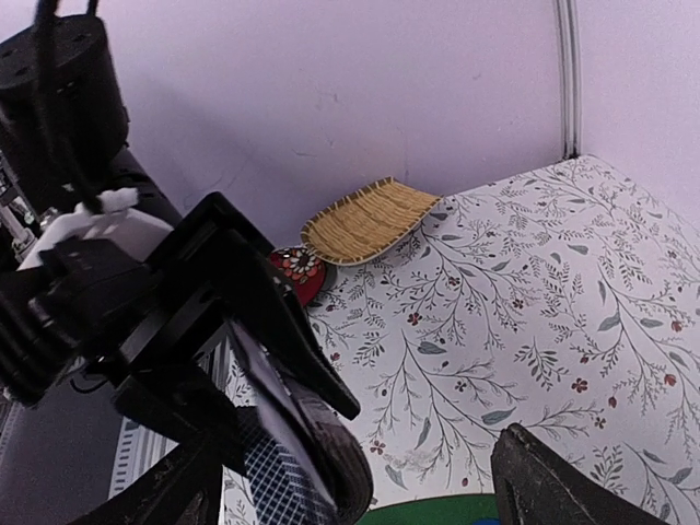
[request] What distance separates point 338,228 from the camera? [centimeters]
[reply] 60.7 centimeters
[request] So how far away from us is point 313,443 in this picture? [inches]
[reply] 3.6 inches
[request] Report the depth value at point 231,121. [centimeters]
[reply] 55.3 centimeters
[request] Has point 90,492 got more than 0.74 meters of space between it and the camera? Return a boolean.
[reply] false
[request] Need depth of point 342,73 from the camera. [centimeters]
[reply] 53.5 centimeters
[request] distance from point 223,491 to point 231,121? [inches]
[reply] 20.6 inches
